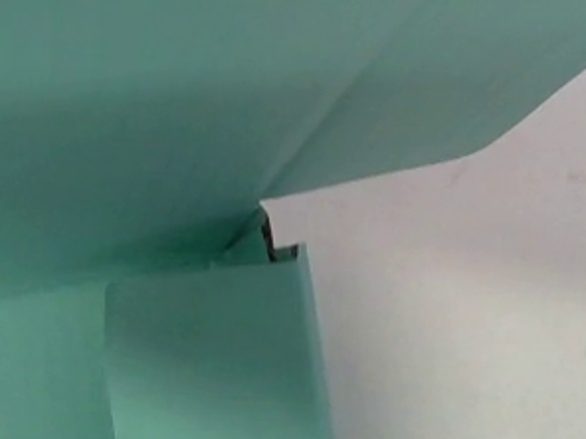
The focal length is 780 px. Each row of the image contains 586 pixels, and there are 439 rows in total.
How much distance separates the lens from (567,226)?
0.19m

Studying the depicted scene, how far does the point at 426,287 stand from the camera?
0.19 meters

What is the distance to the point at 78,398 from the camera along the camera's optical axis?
19.1 cm

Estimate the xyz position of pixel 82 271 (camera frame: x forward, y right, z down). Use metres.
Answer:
(0.188, -0.051, 0.012)

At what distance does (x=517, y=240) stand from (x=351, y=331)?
0.05 meters

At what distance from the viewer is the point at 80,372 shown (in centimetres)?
19.1

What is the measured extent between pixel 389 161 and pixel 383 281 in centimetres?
3.3

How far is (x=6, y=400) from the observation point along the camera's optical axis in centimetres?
19.0

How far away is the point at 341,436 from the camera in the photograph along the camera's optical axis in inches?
7.54

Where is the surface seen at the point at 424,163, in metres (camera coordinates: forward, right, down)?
(0.189, 0.032, -0.014)

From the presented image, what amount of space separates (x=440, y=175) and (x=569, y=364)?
0.06 meters

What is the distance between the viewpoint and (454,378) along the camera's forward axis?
0.631ft

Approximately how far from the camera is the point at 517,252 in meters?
0.19

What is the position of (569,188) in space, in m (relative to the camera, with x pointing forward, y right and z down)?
(0.194, 0.068, -0.008)

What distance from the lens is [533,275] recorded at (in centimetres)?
19.3
